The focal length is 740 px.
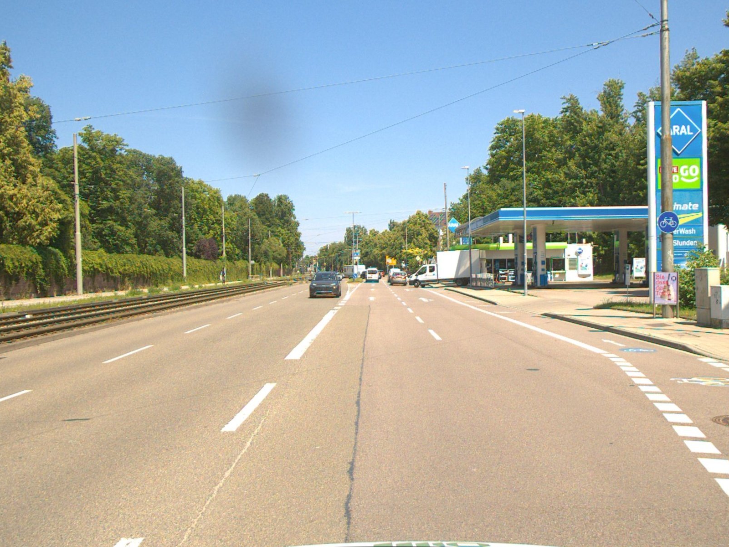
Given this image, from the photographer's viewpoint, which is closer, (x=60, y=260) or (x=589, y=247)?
(x=60, y=260)

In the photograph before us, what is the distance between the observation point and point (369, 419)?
7349 millimetres

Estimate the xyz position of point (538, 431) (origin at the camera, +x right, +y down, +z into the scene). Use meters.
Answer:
(1.64, 1.42, 6.89)

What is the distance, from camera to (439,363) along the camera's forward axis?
12.0 meters

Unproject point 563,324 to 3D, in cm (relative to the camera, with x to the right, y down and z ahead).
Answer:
(586, 144, 2147)

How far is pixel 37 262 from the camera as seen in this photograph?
45414 millimetres

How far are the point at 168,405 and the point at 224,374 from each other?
8.43 feet

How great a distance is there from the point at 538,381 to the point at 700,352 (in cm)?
569

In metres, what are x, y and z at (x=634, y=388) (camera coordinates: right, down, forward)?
(3.61, 1.47, 9.72)

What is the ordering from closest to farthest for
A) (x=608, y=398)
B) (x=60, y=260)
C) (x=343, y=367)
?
(x=608, y=398), (x=343, y=367), (x=60, y=260)

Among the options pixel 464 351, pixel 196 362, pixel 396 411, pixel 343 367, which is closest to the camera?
pixel 396 411

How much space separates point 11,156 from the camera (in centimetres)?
4582

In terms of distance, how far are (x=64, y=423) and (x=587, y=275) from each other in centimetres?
7539

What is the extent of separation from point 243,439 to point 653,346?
1104cm

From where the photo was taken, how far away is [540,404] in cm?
849

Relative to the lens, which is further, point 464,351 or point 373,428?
point 464,351

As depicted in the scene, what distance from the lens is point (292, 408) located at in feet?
26.3

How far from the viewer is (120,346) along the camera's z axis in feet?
51.7

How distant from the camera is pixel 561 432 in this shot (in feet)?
22.8

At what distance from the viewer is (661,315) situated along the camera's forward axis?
21.5 metres

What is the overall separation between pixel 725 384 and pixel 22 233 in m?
49.5

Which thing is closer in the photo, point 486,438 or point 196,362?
point 486,438

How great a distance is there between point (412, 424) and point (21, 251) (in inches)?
1650
